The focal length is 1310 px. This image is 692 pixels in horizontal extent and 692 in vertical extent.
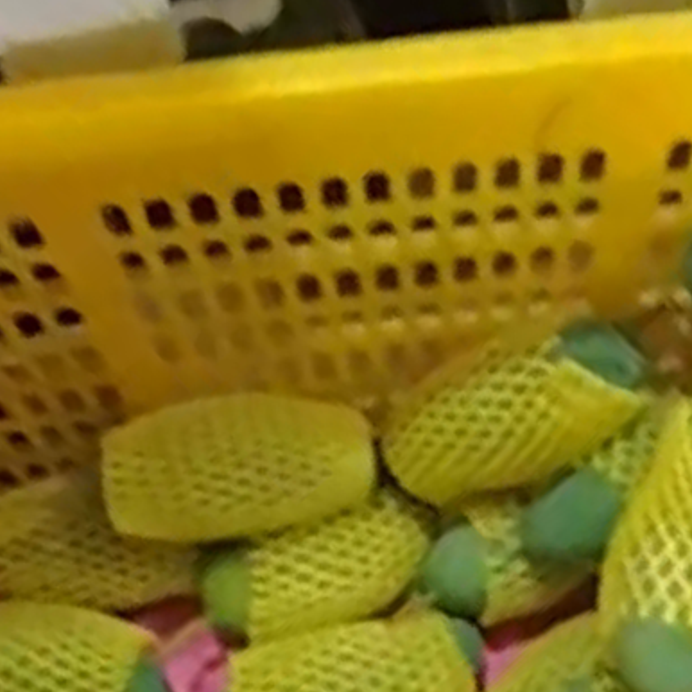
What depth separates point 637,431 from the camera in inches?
23.04

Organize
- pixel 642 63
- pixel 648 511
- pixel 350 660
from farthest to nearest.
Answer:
pixel 350 660, pixel 648 511, pixel 642 63

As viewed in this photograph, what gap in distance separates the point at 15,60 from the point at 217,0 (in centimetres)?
12.6

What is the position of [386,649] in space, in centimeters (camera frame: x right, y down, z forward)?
(1.8, 14.2, 60.5)

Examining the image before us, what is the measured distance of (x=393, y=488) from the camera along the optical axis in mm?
649

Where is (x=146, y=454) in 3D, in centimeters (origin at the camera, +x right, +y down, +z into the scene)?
(-9.0, 4.9, 59.9)

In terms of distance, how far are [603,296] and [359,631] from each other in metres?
0.20

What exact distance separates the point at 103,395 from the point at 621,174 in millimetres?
262

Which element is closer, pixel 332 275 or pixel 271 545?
pixel 332 275

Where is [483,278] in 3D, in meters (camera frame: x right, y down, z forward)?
(0.060, -0.029, 0.575)

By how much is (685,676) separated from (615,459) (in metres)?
0.12

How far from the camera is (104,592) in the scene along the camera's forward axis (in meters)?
0.64

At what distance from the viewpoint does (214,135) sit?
18.46 inches

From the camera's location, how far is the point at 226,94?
1.494 feet

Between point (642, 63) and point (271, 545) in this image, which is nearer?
point (642, 63)

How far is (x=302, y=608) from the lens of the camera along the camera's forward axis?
62.5 centimetres

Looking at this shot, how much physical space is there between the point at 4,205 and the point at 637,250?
0.846 feet

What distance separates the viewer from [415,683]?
594mm

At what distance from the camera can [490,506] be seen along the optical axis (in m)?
0.63

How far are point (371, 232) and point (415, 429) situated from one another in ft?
0.35

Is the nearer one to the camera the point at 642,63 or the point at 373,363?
the point at 642,63

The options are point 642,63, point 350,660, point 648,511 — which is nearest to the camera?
point 642,63

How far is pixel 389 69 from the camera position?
457 millimetres
